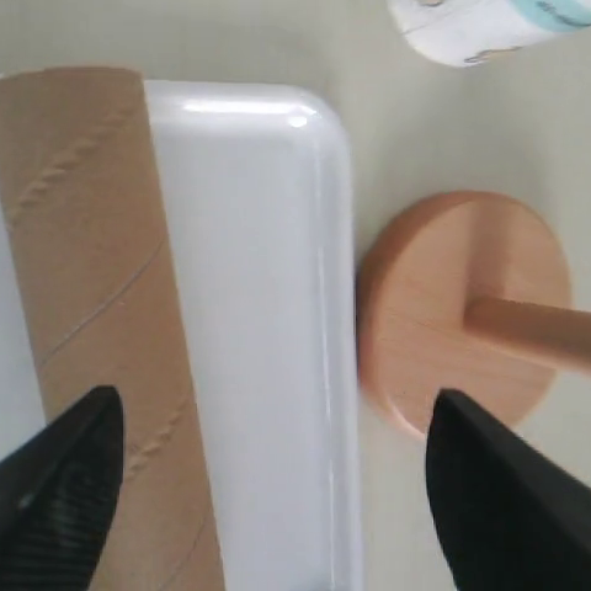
the brown tube at (69,128) from gripper fingertips = 0.112 m
